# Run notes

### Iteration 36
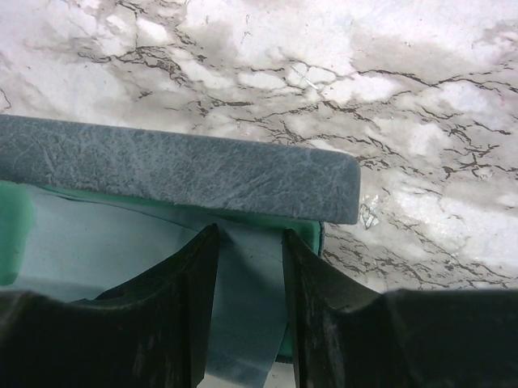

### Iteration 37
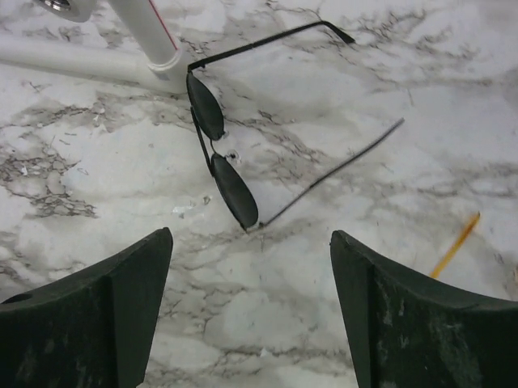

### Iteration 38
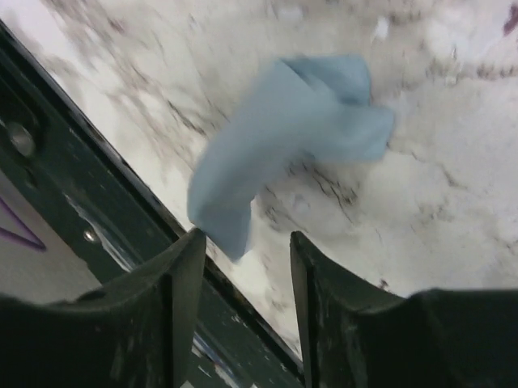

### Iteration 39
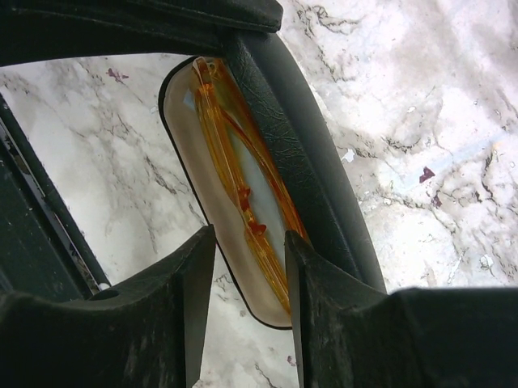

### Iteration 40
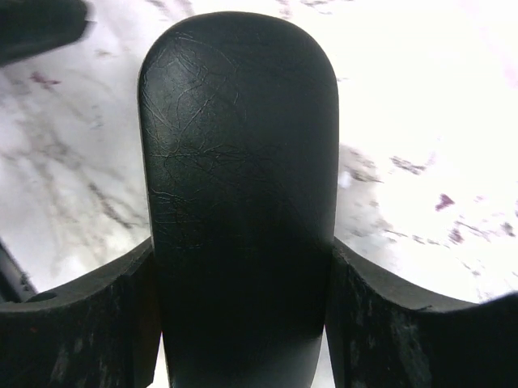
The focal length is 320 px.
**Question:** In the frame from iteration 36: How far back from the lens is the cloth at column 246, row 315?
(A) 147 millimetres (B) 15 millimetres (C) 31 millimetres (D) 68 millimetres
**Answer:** (A)

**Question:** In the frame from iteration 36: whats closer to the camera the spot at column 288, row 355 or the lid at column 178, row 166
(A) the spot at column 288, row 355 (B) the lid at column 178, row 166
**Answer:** (B)

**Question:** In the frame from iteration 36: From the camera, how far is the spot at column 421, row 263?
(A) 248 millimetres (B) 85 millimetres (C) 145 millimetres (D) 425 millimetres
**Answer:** (C)

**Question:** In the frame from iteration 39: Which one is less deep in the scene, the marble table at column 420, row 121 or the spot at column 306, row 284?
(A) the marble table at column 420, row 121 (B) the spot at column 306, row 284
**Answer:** (B)

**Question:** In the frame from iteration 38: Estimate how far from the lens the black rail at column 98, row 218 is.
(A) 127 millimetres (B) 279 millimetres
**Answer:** (B)

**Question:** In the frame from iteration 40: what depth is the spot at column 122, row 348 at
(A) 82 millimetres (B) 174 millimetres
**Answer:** (A)

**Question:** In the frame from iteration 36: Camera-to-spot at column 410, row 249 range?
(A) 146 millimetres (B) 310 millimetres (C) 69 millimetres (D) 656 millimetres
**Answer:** (A)

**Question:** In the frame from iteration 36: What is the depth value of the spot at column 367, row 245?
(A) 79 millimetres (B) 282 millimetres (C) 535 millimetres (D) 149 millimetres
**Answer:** (D)

